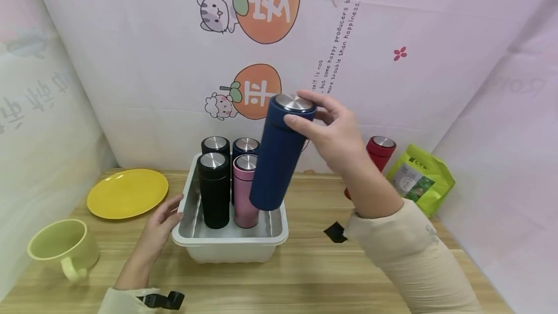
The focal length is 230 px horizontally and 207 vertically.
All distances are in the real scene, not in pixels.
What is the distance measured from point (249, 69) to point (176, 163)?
402 mm

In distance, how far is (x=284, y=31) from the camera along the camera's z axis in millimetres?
498

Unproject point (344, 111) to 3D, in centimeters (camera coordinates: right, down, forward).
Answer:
(7.9, -6.1, 29.1)

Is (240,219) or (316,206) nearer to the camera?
(240,219)

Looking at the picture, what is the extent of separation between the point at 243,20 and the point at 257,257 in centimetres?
55.1

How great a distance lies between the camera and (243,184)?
50.5 cm

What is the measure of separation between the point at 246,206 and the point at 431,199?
48.7 cm

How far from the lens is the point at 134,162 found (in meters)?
0.715

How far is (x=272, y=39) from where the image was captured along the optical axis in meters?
0.505

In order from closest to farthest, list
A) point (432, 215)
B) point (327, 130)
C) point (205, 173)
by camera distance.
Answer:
1. point (327, 130)
2. point (205, 173)
3. point (432, 215)

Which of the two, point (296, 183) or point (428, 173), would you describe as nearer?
point (428, 173)

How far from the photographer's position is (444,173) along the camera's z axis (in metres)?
0.609

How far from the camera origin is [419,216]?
0.921 feet

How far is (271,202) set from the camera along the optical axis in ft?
1.339

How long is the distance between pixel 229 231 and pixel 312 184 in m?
0.332

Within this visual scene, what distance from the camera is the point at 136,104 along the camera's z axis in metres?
0.582

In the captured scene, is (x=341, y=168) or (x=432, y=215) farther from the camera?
(x=432, y=215)

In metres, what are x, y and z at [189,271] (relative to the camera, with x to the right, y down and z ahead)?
(-0.191, 0.272, 0.481)

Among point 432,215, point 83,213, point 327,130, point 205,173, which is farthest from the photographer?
point 432,215

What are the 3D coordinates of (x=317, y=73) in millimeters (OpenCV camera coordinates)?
(92, -221, 569)

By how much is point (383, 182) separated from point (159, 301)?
38.6cm

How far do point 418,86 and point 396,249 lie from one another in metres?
0.508

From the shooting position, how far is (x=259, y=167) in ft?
1.244
